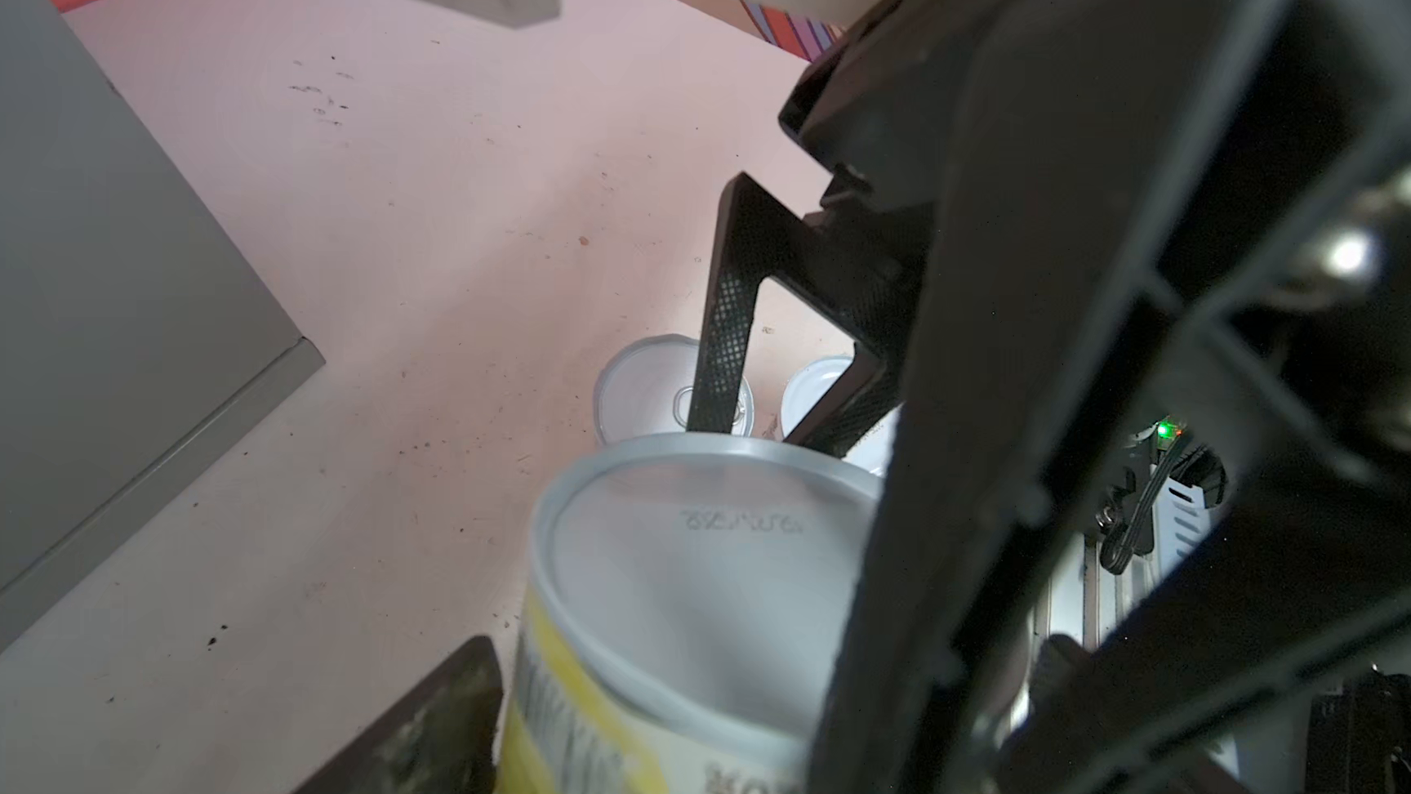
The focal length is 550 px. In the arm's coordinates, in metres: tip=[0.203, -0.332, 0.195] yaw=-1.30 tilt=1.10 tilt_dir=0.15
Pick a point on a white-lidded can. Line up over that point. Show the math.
White-lidded can: pixel (619, 719)
Where the gripper would land: (764, 674)
Gap right in the image ≈ -0.023 m
Gap up in the image ≈ -0.008 m
Image right, in the arm's axes = (cos(yaw), sin(yaw)) = (cos(-1.30), sin(-1.30)) = (0.267, -0.964)
Image up, in the arm's axes = (-sin(yaw), cos(yaw)) = (0.964, 0.267)
Move = gap right × image right + gap up × image up = -0.023 × (0.267, -0.964) + (-0.008) × (0.964, 0.267) = (-0.014, 0.020) m
New position = tip + move = (0.203, -0.332) + (-0.014, 0.020) = (0.189, -0.312) m
Distance to move = √((-0.014)² + 0.020²) = 0.024 m
Lined up before the move (within 0.02 m)? 0.024 ≥ 0.02, so no
